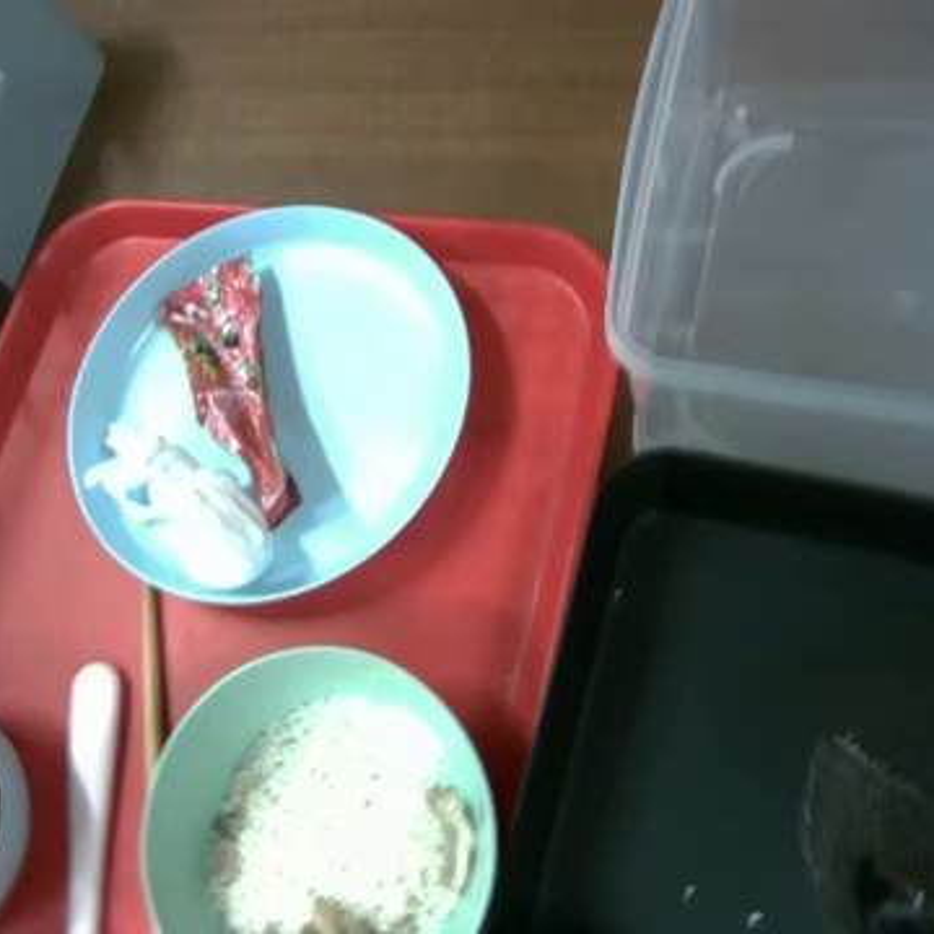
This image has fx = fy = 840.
Would a gripper entering from the left border of the photo reach the white tissue sooner than one entering from the right border?
Answer: yes
Would tapping the red wrapper from the left move it closer to the middle of the image?
Answer: yes
